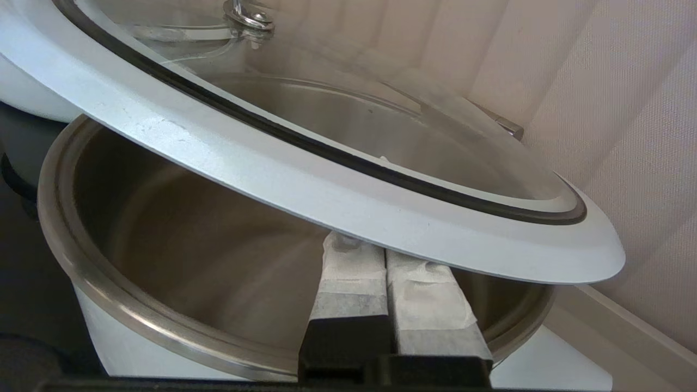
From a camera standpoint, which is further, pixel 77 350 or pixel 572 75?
pixel 572 75

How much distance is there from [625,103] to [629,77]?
2.1 centimetres

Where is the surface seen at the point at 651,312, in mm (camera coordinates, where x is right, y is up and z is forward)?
(272, -105, 312)

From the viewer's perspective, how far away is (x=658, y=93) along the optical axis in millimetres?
280

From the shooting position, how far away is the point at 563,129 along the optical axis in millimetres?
334

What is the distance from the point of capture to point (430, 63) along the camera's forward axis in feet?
1.387

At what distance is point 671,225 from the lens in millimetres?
289

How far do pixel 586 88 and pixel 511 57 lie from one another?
7.8 cm

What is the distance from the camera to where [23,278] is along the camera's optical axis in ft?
0.760

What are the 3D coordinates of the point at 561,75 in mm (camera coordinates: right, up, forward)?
(199, 115, 328)

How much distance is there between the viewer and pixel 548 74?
33.5cm

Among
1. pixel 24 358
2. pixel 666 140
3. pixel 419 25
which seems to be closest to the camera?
pixel 24 358

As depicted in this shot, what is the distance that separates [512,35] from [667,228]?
8.88 inches

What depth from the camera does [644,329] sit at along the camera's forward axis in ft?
1.009

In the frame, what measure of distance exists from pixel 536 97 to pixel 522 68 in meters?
0.034

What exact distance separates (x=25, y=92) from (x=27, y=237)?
20.0 cm

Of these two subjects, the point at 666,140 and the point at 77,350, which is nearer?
the point at 77,350

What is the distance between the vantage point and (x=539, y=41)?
336 mm

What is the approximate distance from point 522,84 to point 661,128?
12.2cm

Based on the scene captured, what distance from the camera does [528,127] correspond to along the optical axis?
0.357 metres

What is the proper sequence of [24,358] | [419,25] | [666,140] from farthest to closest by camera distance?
1. [419,25]
2. [666,140]
3. [24,358]

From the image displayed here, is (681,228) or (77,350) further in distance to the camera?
(681,228)

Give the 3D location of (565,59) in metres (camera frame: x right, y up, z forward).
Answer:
(0.200, 0.128, 0.323)
